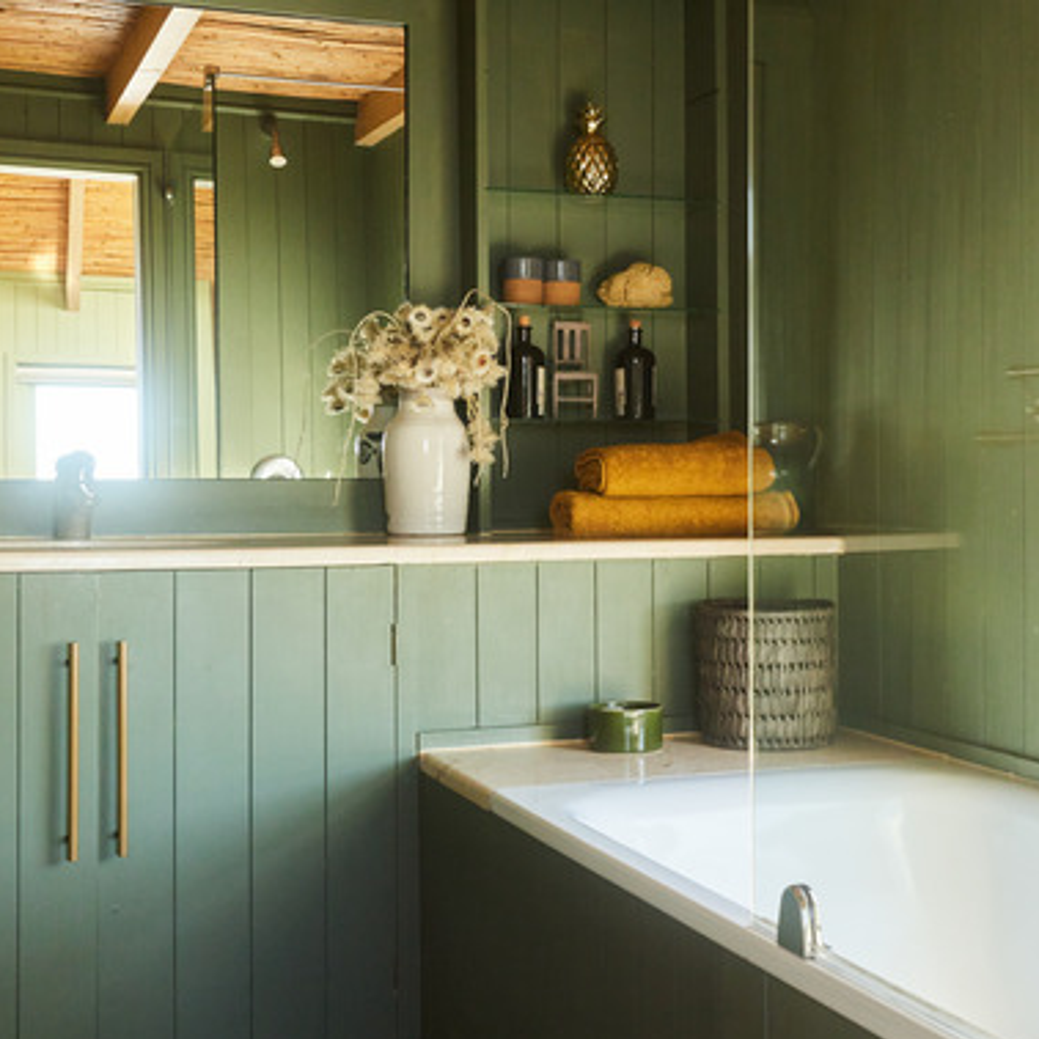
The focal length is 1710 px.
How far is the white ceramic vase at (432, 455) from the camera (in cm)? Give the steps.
Edges: (428, 390), (428, 538)
True span ≈ 27.8 cm
Span in the image = 538 - 390 = 148 px
Distance from the camera = focal length * true span / span in the image = 1710 * 27.8 / 148 = 321.2 cm
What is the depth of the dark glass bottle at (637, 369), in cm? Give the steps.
Edges: (634, 318), (634, 421)
True span ≈ 21.1 cm
Span in the image = 421 - 318 = 103 px
Distance from the camera = focal length * true span / span in the image = 1710 * 21.1 / 103 = 350.3 cm
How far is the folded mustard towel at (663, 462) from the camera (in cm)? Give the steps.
Edges: (573, 481), (773, 460)
True span ≈ 37.4 cm
Span in the image = sqrt((773 - 573)^2 + (481 - 460)^2) = 201 px
Distance from the camera = focal length * true span / span in the image = 1710 * 37.4 / 201 = 318.2 cm
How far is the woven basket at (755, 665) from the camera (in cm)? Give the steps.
Edges: (765, 600), (765, 750)
True span ≈ 15.8 cm
Span in the image = 750 - 600 = 150 px
Distance from the camera = focal length * true span / span in the image = 1710 * 15.8 / 150 = 180.1 cm
